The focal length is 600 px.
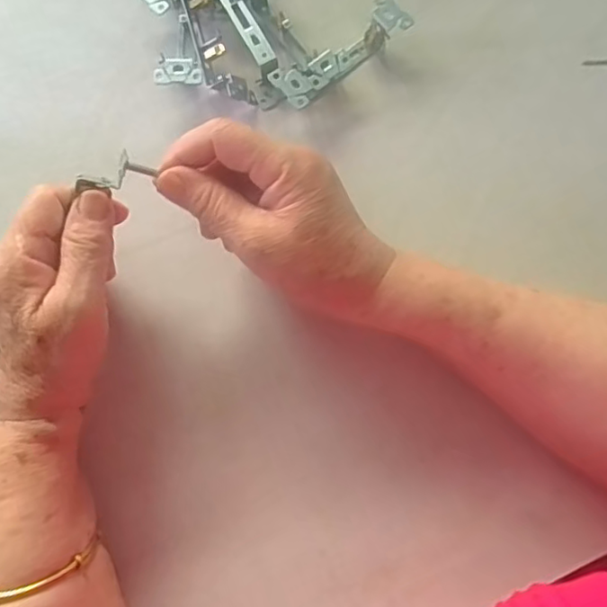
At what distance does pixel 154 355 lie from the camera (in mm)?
377

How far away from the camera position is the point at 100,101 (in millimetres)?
415

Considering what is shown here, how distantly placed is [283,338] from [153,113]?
7.25 inches

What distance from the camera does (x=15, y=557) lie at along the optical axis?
304 millimetres

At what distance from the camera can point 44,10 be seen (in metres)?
0.43

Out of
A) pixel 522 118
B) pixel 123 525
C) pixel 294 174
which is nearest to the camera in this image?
pixel 294 174

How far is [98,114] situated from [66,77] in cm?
3.9

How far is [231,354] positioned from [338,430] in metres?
0.08

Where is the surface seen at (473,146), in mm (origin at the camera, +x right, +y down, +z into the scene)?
(116, -108, 407)

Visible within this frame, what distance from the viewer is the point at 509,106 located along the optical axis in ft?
1.34

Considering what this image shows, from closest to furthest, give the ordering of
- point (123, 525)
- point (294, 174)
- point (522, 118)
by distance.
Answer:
point (294, 174)
point (123, 525)
point (522, 118)

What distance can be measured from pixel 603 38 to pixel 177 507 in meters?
0.42

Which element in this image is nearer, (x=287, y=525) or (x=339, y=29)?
(x=287, y=525)

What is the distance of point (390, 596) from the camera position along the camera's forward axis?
1.189 ft

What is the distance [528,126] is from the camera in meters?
0.41

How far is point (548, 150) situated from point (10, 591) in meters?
0.40

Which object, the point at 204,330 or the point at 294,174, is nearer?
the point at 294,174

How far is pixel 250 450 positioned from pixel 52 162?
9.35 inches

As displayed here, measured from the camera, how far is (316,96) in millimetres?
414

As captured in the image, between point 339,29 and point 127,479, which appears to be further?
point 339,29

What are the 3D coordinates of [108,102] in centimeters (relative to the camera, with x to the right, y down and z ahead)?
(-14.0, -14.4, 41.4)

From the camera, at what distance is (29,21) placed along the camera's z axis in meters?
0.43

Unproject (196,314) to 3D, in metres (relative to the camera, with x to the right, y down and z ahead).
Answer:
(-0.069, 0.006, 0.385)
